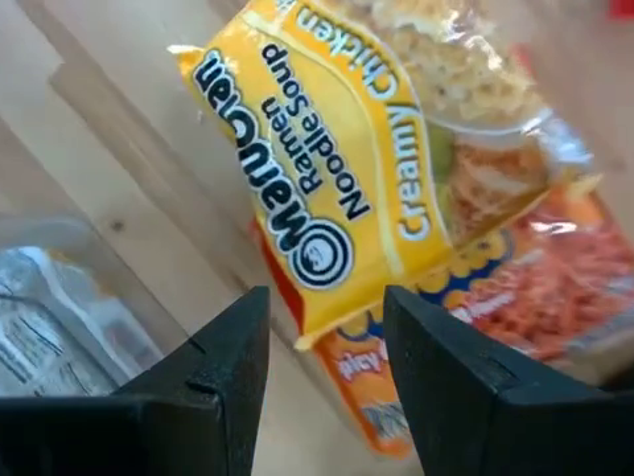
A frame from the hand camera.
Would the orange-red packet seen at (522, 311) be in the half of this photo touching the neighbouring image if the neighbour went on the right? yes
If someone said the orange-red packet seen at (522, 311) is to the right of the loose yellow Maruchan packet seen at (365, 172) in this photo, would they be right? yes
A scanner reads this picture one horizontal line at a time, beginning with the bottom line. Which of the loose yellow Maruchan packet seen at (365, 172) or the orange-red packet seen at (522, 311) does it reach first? the orange-red packet
